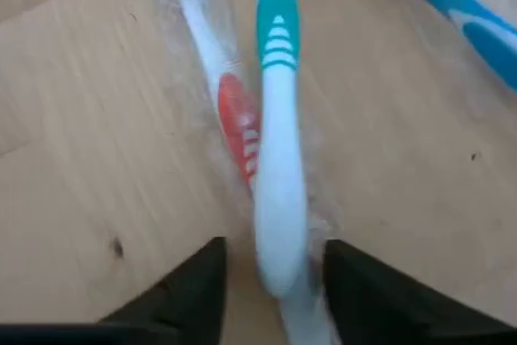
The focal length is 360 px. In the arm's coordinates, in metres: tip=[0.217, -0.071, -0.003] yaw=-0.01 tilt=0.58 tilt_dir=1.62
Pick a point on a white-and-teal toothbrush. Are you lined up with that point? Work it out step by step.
White-and-teal toothbrush: pixel (278, 188)
Spot straight below the gripper: (273, 250)
Gap right in the picture ≈ 0.000 m
Gap up in the picture ≈ 0.015 m
Picture right, in the arm's axes = (cos(yaw), sin(yaw)) = (cos(-0.01), sin(-0.01)) = (1.000, -0.010)
Picture up, in the arm's axes = (-sin(yaw), cos(yaw)) = (0.010, 1.000)
Move = gap right * picture right + gap up * picture up = 0.000 * (1.000, -0.010) + 0.015 * (0.010, 1.000) = (0.000, 0.015) m
New position = tip + move = (0.217, -0.071) + (0.000, 0.015) = (0.217, -0.056) m
Distance to move = sqrt(0.000^2 + 0.015^2) = 0.015 m
Lined up (within 0.02 m)? 0.015 < 0.02, so yes
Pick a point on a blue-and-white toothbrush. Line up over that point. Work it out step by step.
Blue-and-white toothbrush: pixel (488, 47)
Spot straight below the gripper: (273, 250)
Gap right in the picture ≈ 0.069 m
Gap up in the picture ≈ 0.065 m
Picture right, in the arm's axes = (cos(yaw), sin(yaw)) = (cos(-0.01), sin(-0.01)) = (1.000, -0.010)
Picture up, in the arm's axes = (-sin(yaw), cos(yaw)) = (0.010, 1.000)
Move = gap right * picture right + gap up * picture up = 0.069 * (1.000, -0.010) + 0.065 * (0.010, 1.000) = (0.070, 0.064) m
New position = tip + move = (0.217, -0.071) + (0.070, 0.064) = (0.287, -0.007) m
Distance to move = sqrt(0.070^2 + 0.064^2) = 0.095 m
Lined up before moving (within 0.02 m)? 0.095 >= 0.02, so no
